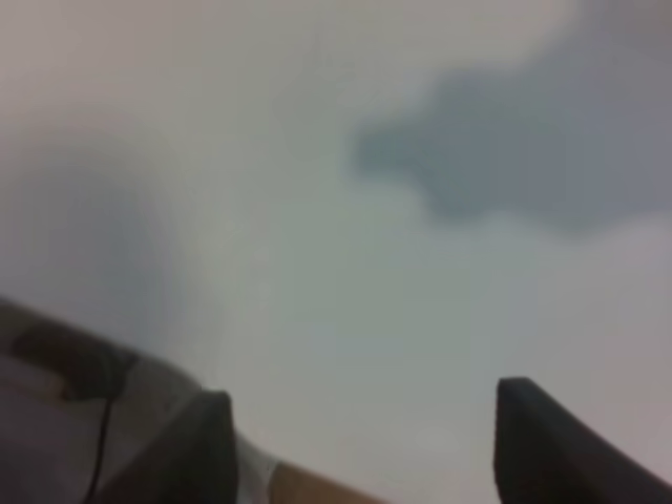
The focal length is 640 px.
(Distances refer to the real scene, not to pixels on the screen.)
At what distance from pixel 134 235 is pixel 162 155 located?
0.041 m

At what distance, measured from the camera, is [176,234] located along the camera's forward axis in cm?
30.5

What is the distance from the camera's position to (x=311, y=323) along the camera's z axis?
30.8 cm

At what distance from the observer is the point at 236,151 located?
0.972ft

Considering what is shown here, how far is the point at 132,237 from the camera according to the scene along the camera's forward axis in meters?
0.307

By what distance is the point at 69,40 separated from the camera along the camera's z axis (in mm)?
295

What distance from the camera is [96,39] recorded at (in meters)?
0.295

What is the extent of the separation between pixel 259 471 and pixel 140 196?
148 mm

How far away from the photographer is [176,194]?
302 mm

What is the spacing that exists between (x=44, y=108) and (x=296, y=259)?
13.7 cm

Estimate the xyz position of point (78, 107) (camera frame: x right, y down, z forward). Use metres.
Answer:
(-0.121, -0.068, 0.300)

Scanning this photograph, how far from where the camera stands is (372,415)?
0.314 meters

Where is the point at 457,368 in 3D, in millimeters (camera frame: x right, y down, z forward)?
(57, 55, 306)

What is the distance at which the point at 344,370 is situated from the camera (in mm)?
311

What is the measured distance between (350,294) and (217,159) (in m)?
0.089

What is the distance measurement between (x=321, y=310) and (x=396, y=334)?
38 mm

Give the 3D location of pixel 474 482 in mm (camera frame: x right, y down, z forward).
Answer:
(66, 112, 316)

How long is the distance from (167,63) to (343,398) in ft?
0.583
